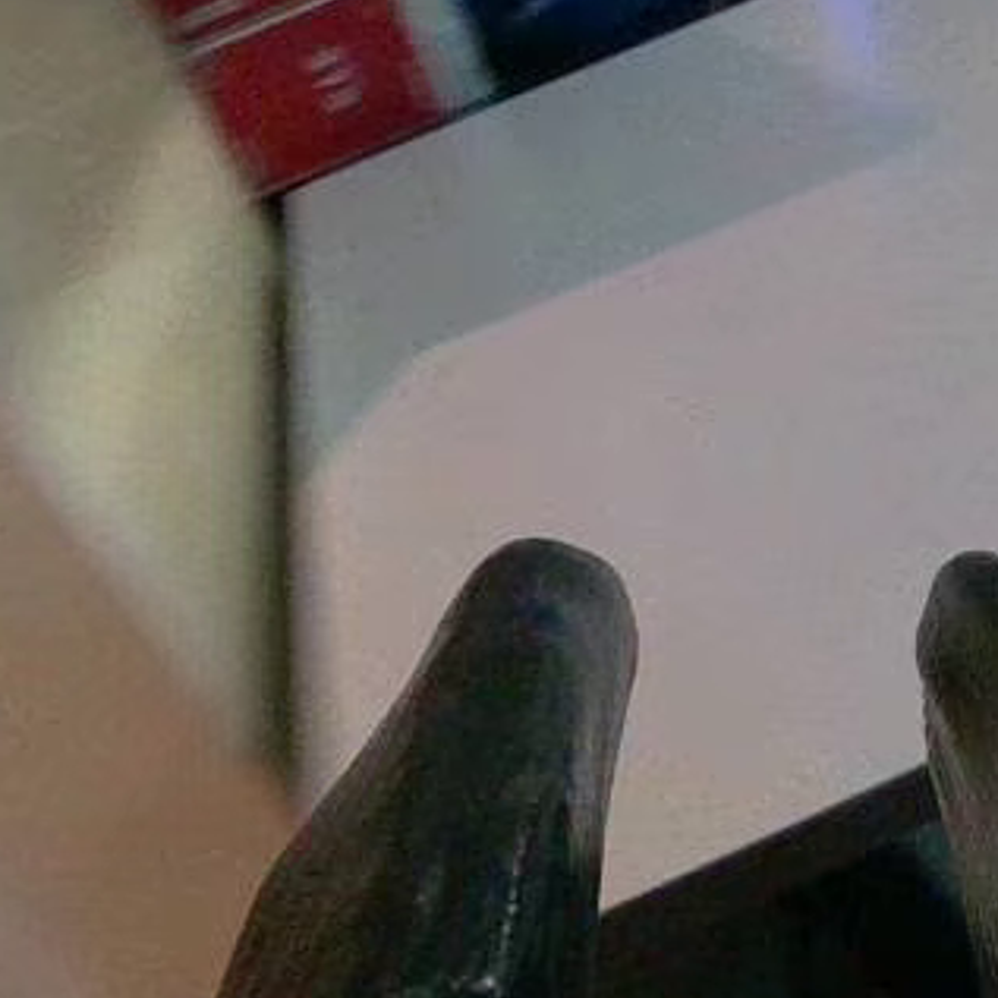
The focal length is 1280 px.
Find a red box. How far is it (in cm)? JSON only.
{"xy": [319, 86], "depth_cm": 85.1}
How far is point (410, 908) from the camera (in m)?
0.06
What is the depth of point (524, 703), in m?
0.07
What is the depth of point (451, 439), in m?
0.44
